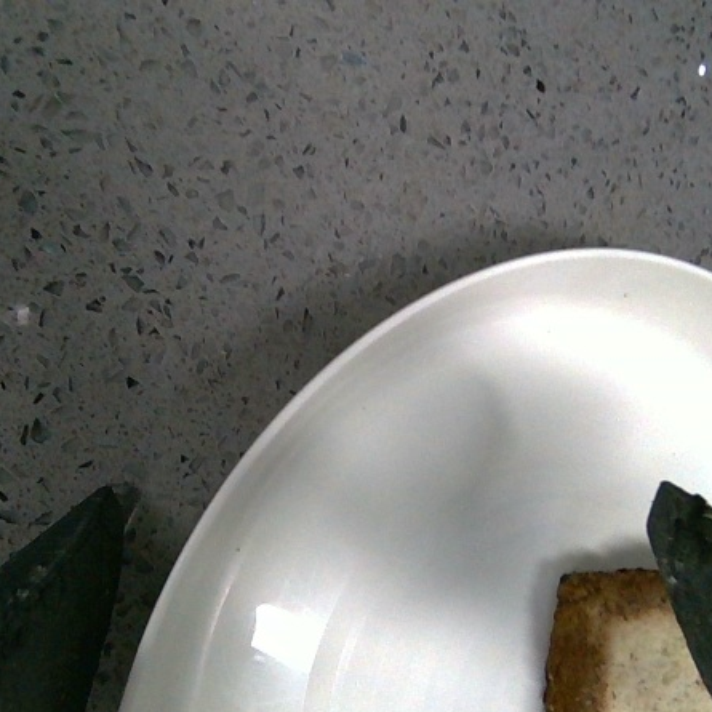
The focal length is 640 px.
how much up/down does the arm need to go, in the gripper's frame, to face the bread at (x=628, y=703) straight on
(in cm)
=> Down: 4.6 cm.
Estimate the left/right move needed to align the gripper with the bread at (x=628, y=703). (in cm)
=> Right: 5.0 cm.
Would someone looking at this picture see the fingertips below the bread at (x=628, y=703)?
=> No.
